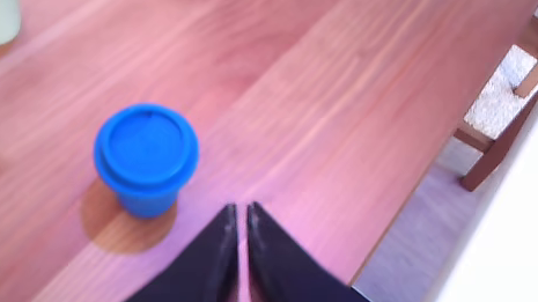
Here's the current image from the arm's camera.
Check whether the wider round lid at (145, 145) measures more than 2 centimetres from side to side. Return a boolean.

True

